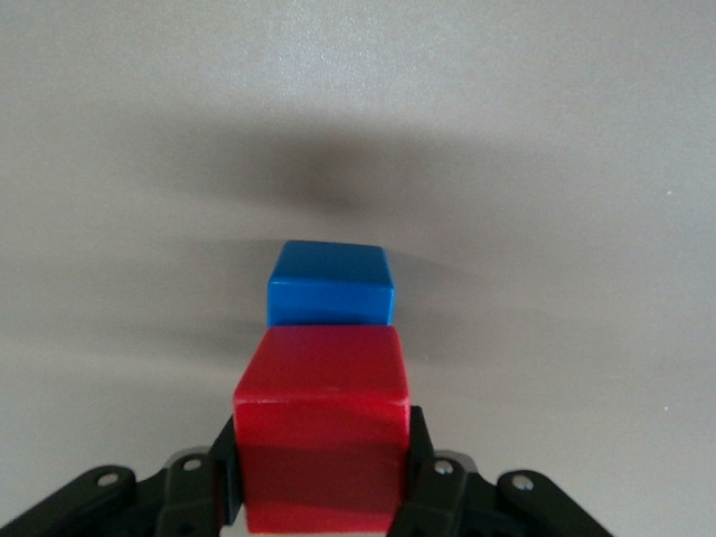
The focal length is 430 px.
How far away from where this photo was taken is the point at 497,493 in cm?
10.8

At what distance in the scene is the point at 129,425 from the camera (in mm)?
247

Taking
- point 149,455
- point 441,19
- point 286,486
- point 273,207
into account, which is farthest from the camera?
point 149,455

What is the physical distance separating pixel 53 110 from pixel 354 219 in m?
0.140

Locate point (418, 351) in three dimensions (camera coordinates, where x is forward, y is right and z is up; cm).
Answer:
(23.6, 3.2, -4.4)

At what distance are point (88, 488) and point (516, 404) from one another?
0.708 ft

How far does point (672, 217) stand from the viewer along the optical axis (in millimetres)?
213

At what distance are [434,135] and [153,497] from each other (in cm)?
17.0

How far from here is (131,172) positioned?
197mm

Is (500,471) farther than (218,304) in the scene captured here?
Yes

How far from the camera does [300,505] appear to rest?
130 millimetres

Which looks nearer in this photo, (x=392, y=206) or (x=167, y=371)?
(x=392, y=206)

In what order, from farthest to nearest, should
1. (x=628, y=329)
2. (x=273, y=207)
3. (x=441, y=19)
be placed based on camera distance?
(x=628, y=329)
(x=273, y=207)
(x=441, y=19)

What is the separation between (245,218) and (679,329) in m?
0.239

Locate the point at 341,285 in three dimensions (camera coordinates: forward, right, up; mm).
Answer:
(173, -8, -6)

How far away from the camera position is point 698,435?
0.264 meters

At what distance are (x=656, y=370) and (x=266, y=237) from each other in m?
0.230

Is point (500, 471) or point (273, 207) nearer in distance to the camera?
point (273, 207)

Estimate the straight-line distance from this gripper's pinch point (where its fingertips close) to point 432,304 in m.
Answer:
0.089

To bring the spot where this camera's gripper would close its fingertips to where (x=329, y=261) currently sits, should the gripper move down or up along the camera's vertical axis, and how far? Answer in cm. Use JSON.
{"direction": "up", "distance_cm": 6.4}

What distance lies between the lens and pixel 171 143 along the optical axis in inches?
7.59

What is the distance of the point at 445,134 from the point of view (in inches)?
7.69

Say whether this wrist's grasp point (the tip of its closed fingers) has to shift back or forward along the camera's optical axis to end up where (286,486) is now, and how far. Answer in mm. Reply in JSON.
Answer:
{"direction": "back", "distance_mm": 36}

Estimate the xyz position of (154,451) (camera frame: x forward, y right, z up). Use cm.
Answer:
(25.4, -12.2, -10.7)

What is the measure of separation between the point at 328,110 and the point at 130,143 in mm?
90

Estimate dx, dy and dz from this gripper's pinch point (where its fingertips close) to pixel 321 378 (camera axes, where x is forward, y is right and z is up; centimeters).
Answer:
(-3.2, -0.1, 2.7)

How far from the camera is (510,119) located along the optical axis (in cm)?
19.4
